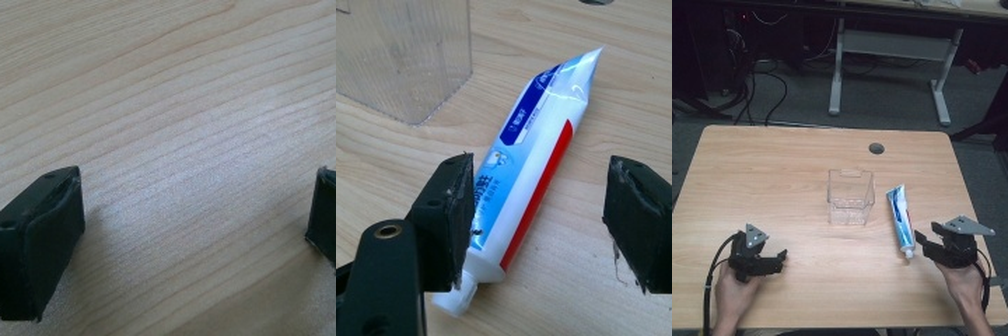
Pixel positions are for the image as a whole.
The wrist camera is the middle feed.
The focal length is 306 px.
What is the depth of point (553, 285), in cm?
16.4
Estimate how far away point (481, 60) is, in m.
0.280
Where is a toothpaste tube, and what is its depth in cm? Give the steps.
Pixel: (532, 163)
Endpoints: (483, 160), (545, 190)
Size in the image = √((545 − 483)² + (190 − 160)²) = 69 px
True size ≈ 3.8 cm
Distance = focal length × true size ÷ size in the image = 306 × 3.8 ÷ 69 = 16.9 cm
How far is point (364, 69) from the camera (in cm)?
20.0
